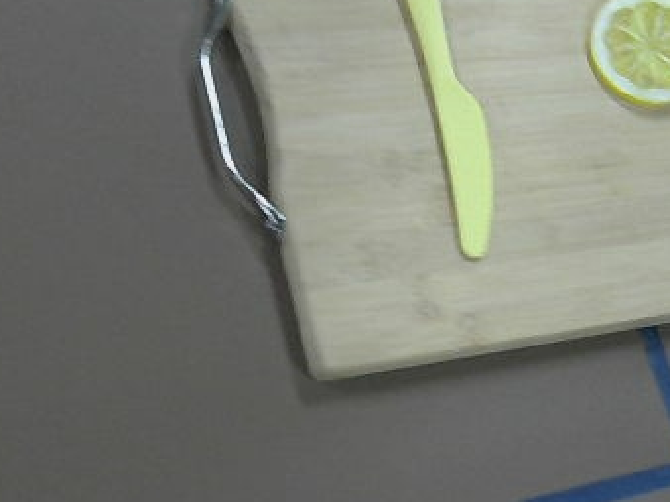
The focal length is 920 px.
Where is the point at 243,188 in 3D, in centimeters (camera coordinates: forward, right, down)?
(40.3, -4.0, -2.7)

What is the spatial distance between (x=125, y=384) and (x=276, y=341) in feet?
0.216

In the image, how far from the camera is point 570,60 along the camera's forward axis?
454 millimetres

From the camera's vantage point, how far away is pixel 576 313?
0.408 metres

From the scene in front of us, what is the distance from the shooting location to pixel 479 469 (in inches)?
15.44

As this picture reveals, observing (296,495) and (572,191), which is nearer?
(296,495)

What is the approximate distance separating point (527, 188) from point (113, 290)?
19.0 centimetres

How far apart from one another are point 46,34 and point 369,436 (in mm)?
227

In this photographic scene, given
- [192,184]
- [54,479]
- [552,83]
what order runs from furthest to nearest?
[552,83] → [192,184] → [54,479]

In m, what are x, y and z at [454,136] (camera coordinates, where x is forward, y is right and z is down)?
(0.419, 0.054, -0.051)

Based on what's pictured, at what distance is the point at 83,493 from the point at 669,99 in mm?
326

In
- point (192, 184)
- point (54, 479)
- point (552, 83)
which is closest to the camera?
point (54, 479)

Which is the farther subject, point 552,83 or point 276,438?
point 552,83

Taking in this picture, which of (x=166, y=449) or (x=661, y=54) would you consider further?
(x=661, y=54)

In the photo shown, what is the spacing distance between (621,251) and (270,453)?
186 mm

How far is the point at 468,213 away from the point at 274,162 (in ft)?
0.287

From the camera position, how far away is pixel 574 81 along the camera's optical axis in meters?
0.449

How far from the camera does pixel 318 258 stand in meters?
0.384

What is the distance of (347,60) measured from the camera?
0.421m

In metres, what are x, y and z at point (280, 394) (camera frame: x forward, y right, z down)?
(0.382, -0.023, 0.061)

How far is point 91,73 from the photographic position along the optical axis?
41.1 centimetres

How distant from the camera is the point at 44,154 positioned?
392mm

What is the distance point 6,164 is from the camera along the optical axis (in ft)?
1.267
